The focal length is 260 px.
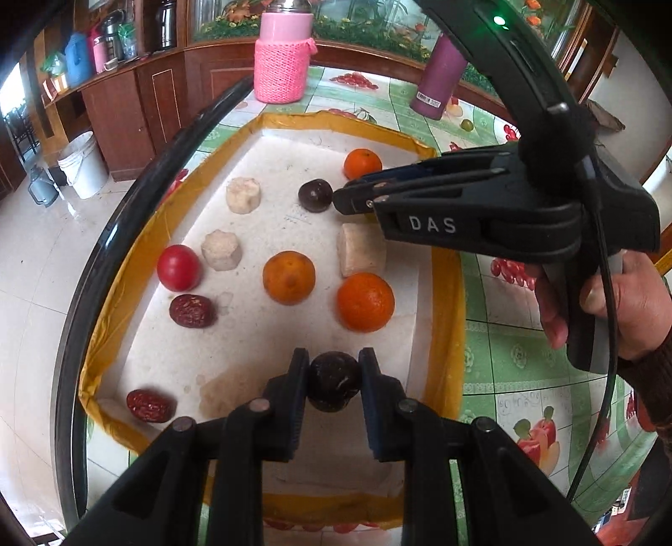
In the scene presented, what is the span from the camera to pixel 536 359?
18.0 centimetres

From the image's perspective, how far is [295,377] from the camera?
95mm

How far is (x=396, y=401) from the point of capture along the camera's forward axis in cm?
8.0

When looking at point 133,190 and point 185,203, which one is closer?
point 185,203

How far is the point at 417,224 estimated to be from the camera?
8.6 centimetres

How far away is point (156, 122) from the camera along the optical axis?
0.863 meters

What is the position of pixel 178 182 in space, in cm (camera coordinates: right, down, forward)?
(-14.3, -9.9, 19.4)

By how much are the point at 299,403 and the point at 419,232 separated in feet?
0.247

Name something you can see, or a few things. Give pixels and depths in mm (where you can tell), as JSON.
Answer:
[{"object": "pink knit-covered jar", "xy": [281, 62]}, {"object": "red tomato", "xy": [179, 268], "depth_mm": 131}, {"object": "dark round fruit", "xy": [316, 195], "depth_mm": 185}, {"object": "purple bottle", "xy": [439, 80], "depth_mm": 294}]

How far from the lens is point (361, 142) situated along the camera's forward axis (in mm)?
228

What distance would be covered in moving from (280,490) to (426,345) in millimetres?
120

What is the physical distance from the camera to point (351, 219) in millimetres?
205

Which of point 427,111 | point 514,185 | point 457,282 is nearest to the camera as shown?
point 514,185

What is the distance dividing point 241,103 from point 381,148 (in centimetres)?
22.2

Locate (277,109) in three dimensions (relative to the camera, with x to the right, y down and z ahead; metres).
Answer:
(-0.074, -0.243, 0.283)

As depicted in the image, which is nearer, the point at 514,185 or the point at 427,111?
the point at 514,185

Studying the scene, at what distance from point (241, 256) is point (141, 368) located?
10.3cm

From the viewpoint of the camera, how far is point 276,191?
0.672 ft
